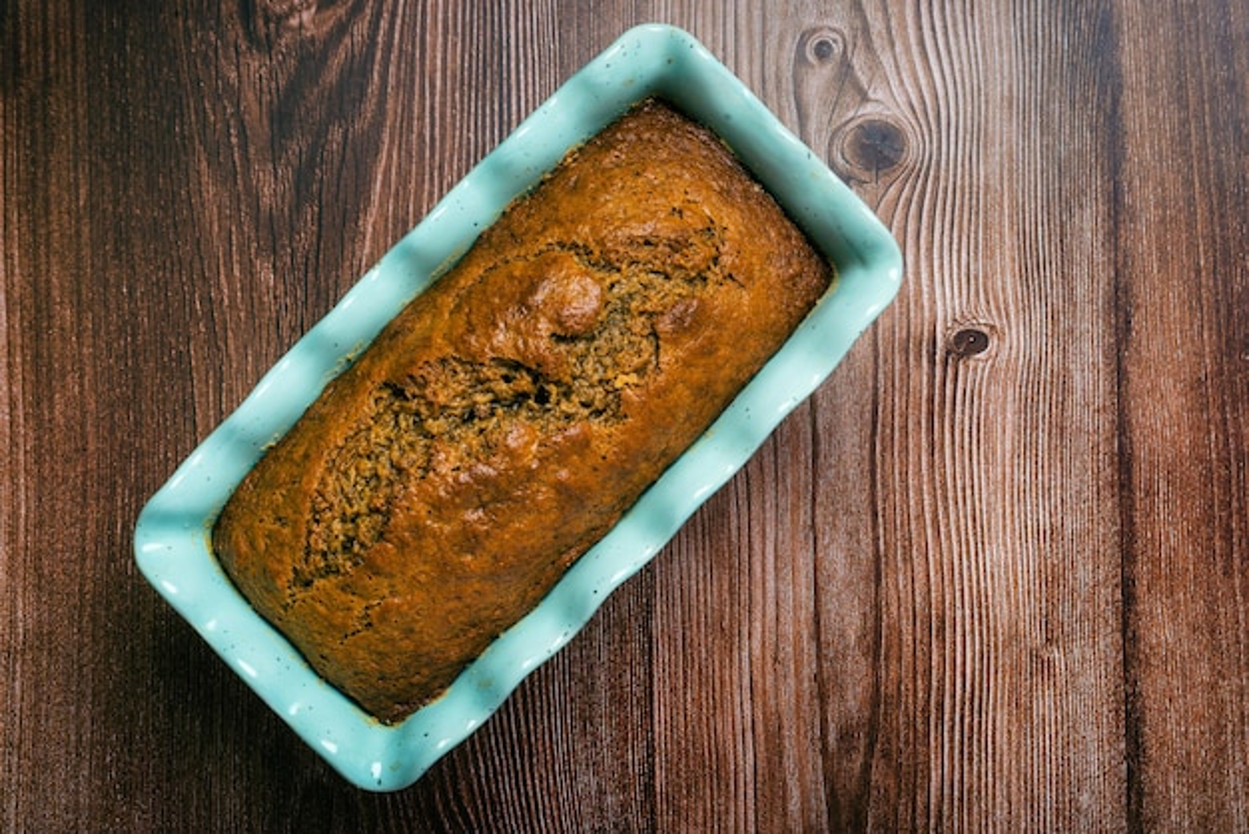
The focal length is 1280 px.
Query: Regardless of distance from the camera, is the loaf of bread at <519, 412> or the ceramic baking dish at <423, 266> bigger?
Result: the ceramic baking dish
Query: Estimate the loaf of bread at <519, 412>'s real width, not how big it looks in the image. Answer in millimeters. Roughly is fine.
Result: 99 mm
Query: How broad is the ceramic baking dish at <423, 266> in millimeters? Roughly is fine.
Result: 136 mm
Query: I want to know how far the ceramic baking dish at <423, 266> is from the loaf of bread at <519, 412>. Answer in millimeters. Roughly is fine.
Result: 64 mm
